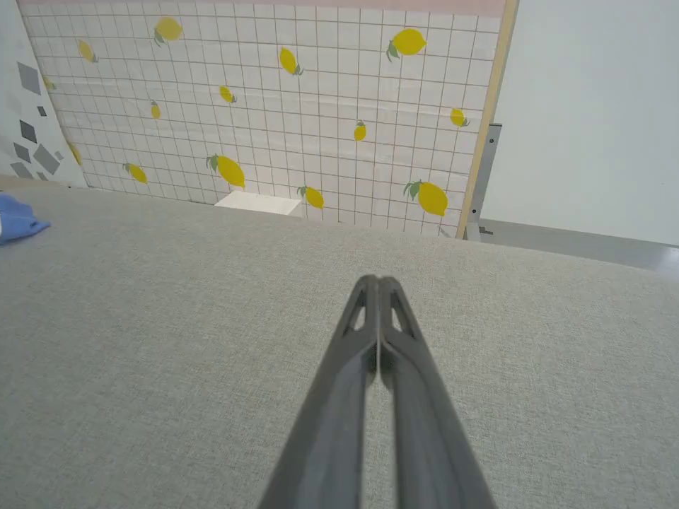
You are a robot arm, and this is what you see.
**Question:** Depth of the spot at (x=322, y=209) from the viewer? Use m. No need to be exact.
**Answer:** Roughly 1.01 m.

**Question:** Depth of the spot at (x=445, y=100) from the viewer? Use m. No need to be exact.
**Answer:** Roughly 0.77 m.

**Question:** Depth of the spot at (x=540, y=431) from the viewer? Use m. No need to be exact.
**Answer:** Roughly 0.22 m.

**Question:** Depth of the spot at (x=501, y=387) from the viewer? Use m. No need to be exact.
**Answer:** Roughly 0.24 m.

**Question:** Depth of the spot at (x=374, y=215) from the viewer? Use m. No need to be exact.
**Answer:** Roughly 0.98 m.

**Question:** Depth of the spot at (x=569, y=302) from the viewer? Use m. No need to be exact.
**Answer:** Roughly 0.33 m.

